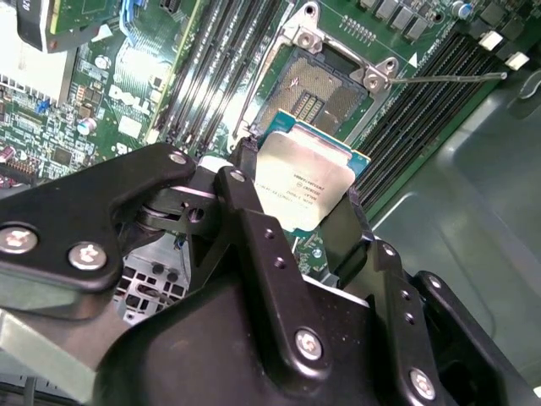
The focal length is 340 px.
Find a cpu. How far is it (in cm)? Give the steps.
Pixel: (308, 173)
Edge pixels: (257, 153), (338, 200)
Size in pixels = √((338 − 257)² + (200 − 153)²) = 94 px
Real size ≈ 4.3 cm
Distance = focal length × real size ÷ size in pixels = 340 × 4.3 ÷ 94 = 15.6 cm
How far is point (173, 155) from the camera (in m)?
0.107
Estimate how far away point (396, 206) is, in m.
0.243
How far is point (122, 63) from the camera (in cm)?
19.7
